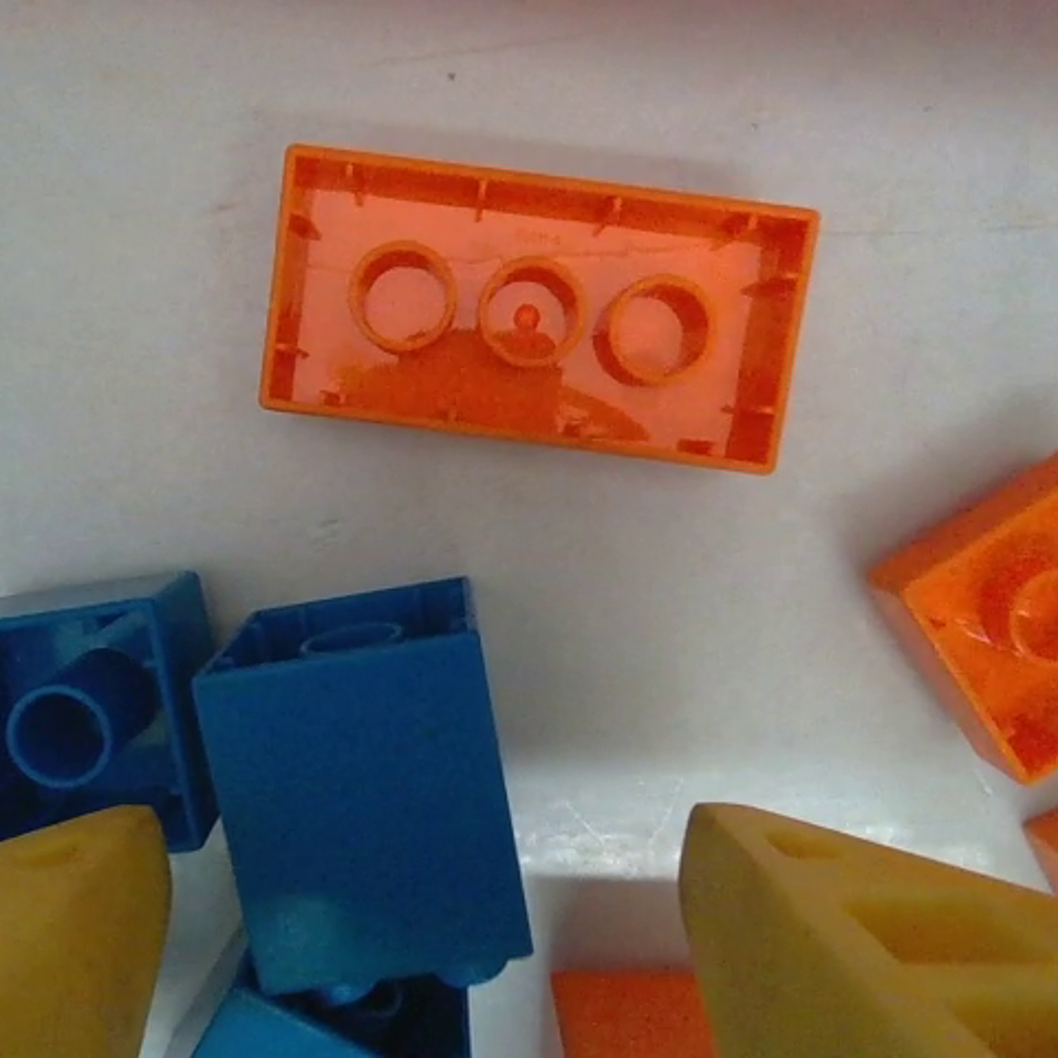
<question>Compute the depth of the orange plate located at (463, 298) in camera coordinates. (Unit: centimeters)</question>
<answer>Maybe 11.1 cm.</answer>
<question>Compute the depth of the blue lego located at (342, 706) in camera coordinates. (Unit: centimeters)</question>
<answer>Maybe 9.3 cm.</answer>
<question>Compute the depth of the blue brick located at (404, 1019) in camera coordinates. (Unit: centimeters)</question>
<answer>Maybe 10.8 cm.</answer>
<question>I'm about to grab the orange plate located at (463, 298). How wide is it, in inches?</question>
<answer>Maybe 1.2 in.</answer>
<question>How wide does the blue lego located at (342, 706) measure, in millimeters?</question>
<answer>Best guess: 31 mm.</answer>
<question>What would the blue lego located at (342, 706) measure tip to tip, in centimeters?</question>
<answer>close to 4.8 cm</answer>
